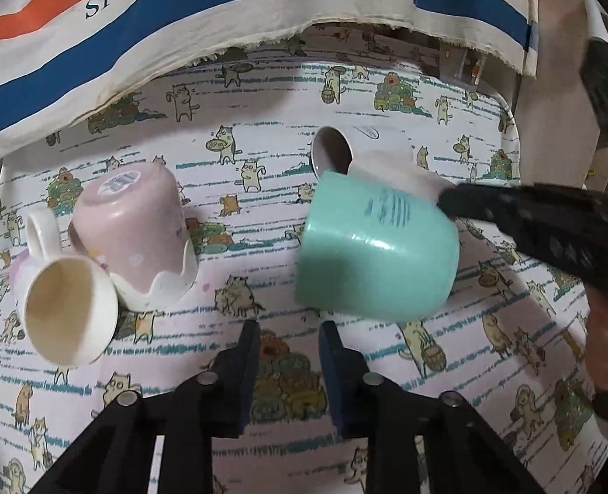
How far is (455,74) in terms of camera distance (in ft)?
1.094

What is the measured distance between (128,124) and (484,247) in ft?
1.476

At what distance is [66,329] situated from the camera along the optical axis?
0.455 feet

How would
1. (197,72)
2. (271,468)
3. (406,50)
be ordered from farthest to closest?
(406,50)
(197,72)
(271,468)

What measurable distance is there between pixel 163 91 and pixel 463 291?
1.286 feet

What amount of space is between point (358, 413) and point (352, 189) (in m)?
0.112

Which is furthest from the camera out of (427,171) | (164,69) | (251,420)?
(427,171)

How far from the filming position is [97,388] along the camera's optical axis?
0.403 feet

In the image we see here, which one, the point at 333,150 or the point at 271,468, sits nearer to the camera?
the point at 271,468

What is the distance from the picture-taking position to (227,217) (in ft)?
0.895

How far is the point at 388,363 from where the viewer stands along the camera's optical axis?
158 mm

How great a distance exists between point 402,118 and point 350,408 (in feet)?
1.311

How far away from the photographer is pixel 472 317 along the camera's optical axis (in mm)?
185

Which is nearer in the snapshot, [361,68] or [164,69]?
[164,69]

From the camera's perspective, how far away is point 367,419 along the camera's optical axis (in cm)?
6.6

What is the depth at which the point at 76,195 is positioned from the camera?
0.875 ft

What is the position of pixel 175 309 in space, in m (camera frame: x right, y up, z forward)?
(-0.096, -0.047, 0.182)

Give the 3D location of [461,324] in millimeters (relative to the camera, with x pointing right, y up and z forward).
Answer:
(126, -60, 180)

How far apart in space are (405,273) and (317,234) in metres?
0.051

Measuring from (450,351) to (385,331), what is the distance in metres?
0.053

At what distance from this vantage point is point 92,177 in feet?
0.884

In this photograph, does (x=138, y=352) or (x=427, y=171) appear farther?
(x=427, y=171)

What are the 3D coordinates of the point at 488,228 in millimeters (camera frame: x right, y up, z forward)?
(243, 27, 292)
